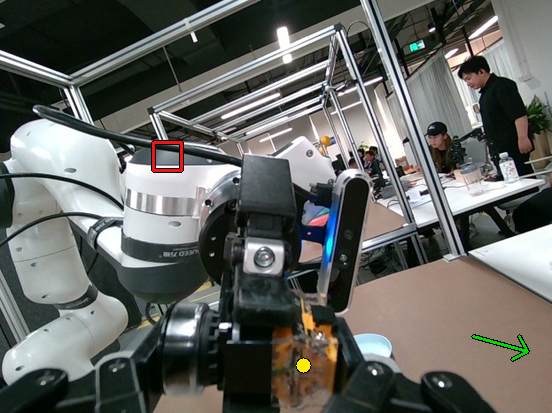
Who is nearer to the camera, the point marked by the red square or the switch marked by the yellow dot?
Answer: Looks like the switch marked by the yellow dot.
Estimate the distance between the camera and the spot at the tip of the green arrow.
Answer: The depth is 670 mm.
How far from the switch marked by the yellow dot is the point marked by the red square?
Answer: 234 mm
